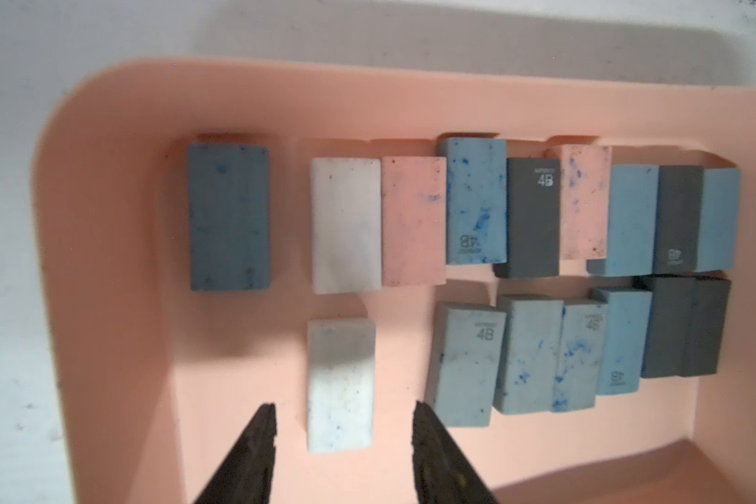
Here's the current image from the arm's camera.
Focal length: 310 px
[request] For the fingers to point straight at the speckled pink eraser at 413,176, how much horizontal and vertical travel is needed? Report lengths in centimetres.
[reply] That's 2.6 cm right and 5.7 cm up.
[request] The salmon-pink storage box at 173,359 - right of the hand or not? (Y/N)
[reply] N.
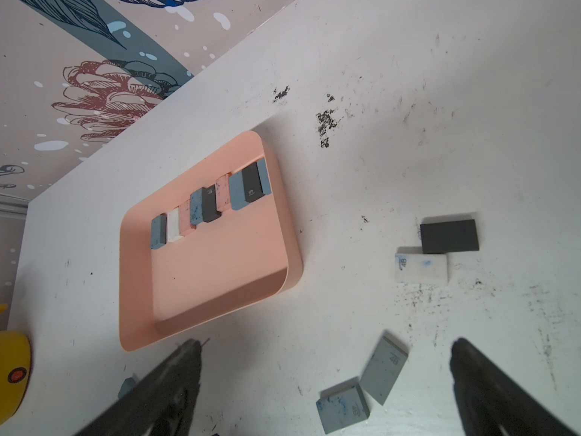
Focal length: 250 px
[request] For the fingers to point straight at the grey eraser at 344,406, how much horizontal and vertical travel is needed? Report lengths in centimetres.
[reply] That's 1.5 cm right and 16.3 cm down.
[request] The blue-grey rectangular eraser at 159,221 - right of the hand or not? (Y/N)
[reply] N.
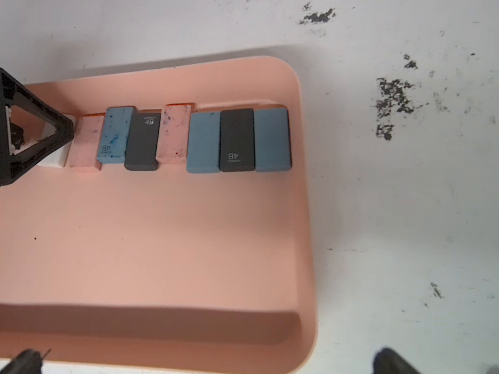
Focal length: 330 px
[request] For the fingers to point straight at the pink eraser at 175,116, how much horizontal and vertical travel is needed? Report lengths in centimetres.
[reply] That's 2.7 cm left and 0.9 cm up.
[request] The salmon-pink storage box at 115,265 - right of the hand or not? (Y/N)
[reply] N.
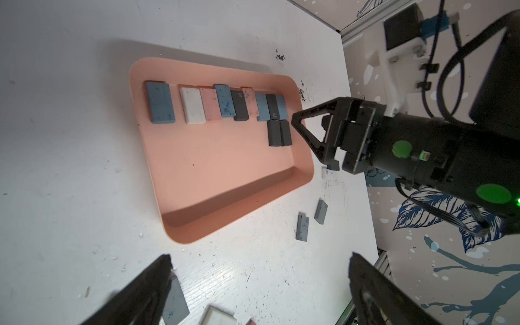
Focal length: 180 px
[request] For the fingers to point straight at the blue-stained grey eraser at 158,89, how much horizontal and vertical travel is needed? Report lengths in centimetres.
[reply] That's 11.9 cm left and 5.9 cm up.
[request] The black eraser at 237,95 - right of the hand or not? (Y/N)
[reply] N.
